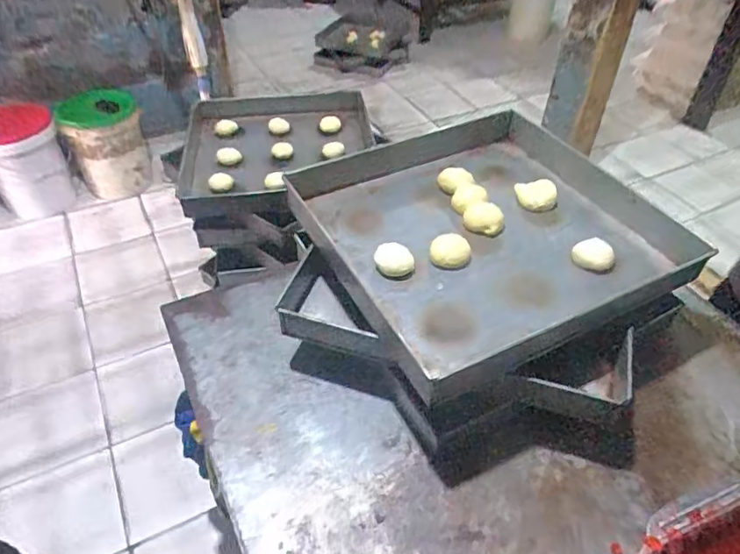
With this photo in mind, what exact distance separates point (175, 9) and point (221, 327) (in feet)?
4.976

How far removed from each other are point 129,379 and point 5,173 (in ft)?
3.366

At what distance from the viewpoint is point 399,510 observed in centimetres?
66.5

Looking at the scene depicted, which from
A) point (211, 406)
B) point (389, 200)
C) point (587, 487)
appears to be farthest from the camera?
point (389, 200)

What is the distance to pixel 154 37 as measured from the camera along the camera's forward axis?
7.264 ft

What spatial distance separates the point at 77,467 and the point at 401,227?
47.39 inches

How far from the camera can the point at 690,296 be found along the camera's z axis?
36.04 inches

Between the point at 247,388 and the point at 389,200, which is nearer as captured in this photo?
the point at 247,388

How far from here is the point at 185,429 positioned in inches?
38.47

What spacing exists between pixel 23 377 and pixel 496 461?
1.641 m

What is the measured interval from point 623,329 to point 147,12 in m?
2.036

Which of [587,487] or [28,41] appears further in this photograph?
[28,41]

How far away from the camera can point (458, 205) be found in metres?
0.855

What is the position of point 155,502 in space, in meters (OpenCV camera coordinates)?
(-0.565, 0.596, 1.446)

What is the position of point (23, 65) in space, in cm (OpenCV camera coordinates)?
(-145.5, -89.0, 230.1)

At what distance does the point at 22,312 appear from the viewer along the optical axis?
6.231 ft

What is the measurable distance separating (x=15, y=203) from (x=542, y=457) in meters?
2.220

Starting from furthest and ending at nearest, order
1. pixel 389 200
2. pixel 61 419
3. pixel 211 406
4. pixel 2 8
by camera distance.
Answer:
pixel 2 8
pixel 61 419
pixel 389 200
pixel 211 406

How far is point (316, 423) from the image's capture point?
0.748 meters

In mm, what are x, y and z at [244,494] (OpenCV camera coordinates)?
(-153, 266, 670)

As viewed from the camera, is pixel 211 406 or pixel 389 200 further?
pixel 389 200

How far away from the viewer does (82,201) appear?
2229 millimetres

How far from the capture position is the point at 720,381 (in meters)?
0.782
